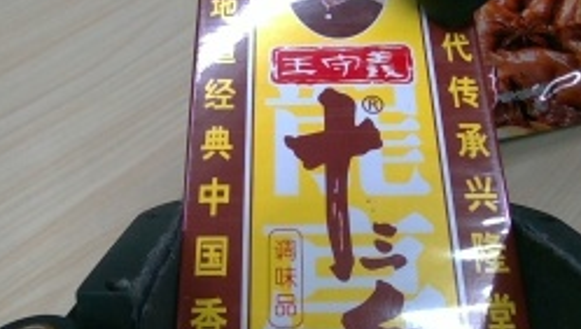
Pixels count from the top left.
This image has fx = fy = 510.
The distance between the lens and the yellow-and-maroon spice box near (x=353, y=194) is 3.5 in.
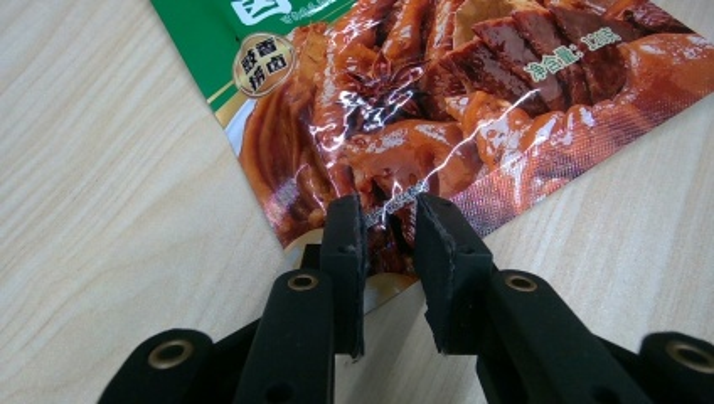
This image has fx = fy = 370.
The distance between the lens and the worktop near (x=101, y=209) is 4.8 in.
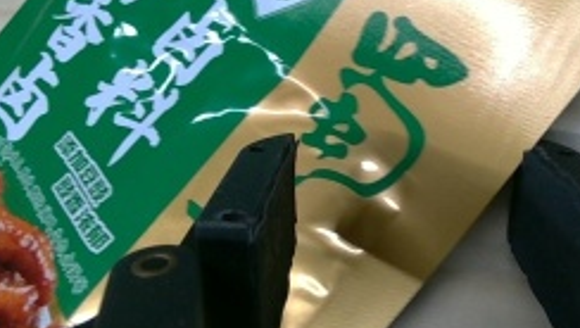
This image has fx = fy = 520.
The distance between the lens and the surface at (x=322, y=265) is 4.6 in.
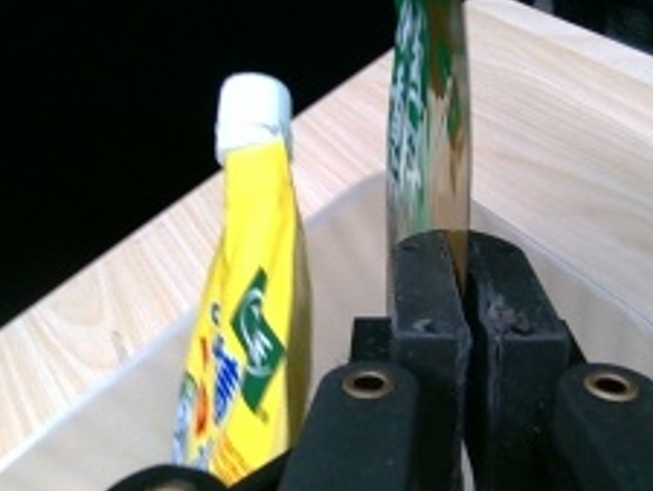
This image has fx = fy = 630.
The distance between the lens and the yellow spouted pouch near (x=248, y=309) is 6.0 in.
